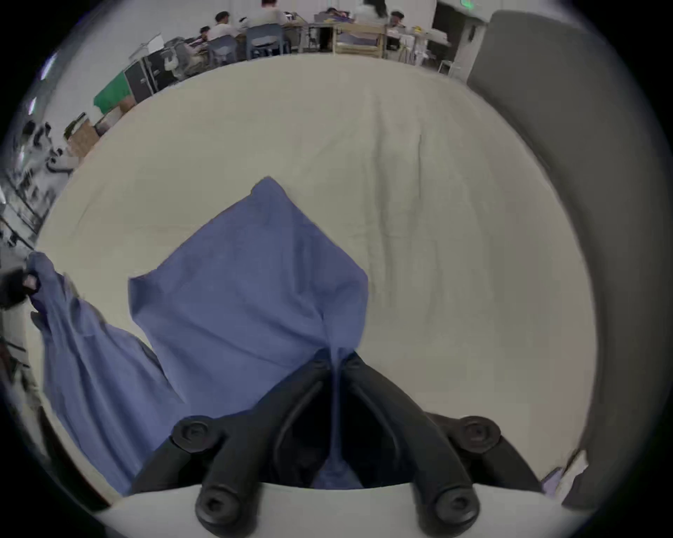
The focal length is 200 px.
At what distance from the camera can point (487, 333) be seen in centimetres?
13.0

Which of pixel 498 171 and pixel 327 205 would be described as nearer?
pixel 327 205

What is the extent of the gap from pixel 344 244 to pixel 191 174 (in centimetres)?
20.9

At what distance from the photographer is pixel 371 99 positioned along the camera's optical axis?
0.271 meters

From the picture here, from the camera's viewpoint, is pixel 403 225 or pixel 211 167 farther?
pixel 211 167

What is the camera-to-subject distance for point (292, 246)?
7.45 inches

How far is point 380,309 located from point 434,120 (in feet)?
1.128

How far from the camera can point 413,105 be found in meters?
0.277

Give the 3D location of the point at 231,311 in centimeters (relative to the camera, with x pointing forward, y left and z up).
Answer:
(17.6, 10.2, -4.1)

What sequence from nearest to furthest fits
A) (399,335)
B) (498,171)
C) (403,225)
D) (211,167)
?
(399,335)
(403,225)
(211,167)
(498,171)

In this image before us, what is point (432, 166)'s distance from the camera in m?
0.199

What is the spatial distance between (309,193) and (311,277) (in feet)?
0.248

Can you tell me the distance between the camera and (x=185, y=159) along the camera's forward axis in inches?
7.82

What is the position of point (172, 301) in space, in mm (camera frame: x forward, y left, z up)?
(176, 186, -36)

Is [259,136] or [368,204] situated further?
[259,136]

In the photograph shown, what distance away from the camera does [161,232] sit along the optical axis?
0.151m

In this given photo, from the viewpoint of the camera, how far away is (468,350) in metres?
0.126

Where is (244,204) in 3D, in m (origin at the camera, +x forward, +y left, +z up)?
(0.197, 0.100, 0.071)

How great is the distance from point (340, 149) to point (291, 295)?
0.545 feet

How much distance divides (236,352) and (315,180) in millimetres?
182

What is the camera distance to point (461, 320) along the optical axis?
134mm

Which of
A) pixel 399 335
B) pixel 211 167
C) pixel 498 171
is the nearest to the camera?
pixel 399 335

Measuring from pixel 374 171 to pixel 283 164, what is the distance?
9.5cm
